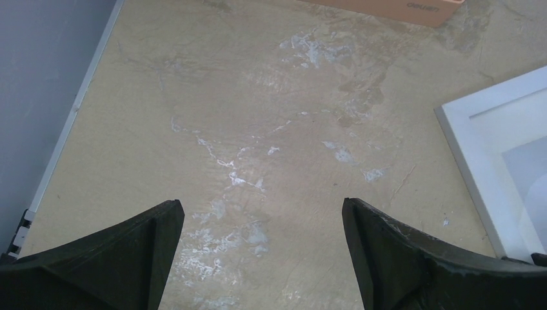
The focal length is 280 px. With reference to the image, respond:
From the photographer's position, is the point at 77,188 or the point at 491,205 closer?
the point at 491,205

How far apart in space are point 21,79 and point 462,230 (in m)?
0.458

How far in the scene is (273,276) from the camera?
27.9 centimetres

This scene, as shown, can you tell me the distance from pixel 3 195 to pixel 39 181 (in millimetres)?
32

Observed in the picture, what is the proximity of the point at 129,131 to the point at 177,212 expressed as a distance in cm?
20.0

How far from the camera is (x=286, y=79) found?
11.73 inches

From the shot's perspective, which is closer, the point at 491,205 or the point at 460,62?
the point at 491,205

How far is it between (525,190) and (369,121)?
172 mm

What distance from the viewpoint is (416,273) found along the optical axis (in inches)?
3.05

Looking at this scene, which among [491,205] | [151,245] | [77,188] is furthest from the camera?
[77,188]

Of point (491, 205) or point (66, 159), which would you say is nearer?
point (491, 205)

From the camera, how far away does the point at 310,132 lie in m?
0.292

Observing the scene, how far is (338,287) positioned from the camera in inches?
10.89

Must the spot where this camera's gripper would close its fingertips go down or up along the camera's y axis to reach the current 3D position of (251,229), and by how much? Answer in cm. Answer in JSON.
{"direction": "down", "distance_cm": 4.9}

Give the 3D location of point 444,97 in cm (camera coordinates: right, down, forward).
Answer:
(17.7, -6.3, 29.2)

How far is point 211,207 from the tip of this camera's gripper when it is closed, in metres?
0.154

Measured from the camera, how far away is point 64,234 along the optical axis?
0.290 metres

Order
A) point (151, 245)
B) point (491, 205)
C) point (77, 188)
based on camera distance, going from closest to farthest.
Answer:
point (151, 245), point (491, 205), point (77, 188)

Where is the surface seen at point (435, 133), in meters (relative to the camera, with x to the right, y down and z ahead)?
(0.165, -0.025, 0.288)

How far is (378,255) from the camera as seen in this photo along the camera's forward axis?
0.105 m

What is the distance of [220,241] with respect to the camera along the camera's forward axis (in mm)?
284

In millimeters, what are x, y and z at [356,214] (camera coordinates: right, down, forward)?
(38, 27, 135)

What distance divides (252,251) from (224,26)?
0.800 ft

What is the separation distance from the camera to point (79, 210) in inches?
11.48

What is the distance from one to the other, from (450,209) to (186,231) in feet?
0.894

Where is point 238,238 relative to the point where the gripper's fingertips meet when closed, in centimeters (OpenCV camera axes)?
(-3.2, 5.8, 13.6)

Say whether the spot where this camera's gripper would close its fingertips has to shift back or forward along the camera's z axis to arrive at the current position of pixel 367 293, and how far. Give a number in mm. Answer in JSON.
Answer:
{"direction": "back", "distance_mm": 30}
